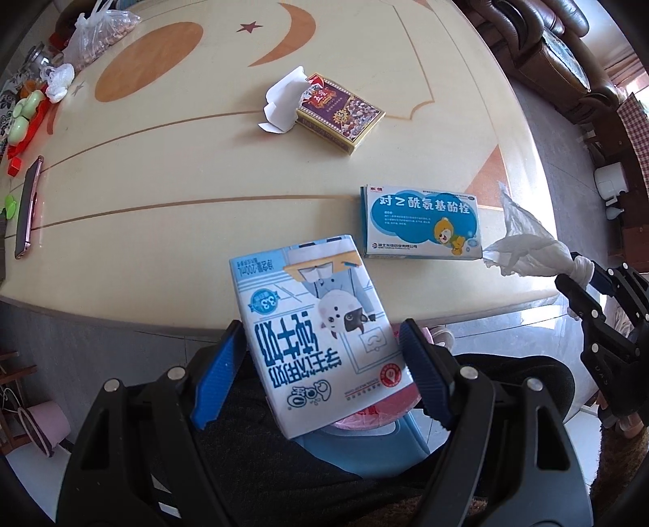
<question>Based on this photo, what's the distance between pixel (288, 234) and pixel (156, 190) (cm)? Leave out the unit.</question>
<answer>14.7</answer>
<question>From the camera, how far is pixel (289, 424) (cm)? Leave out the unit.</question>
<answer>8.4</answer>
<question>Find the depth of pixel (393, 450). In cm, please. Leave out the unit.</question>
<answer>41.3</answer>
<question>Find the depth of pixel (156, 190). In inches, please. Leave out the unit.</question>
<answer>8.0</answer>
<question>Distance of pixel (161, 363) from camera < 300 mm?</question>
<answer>No.</answer>
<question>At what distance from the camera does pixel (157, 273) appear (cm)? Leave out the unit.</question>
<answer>19.8</answer>
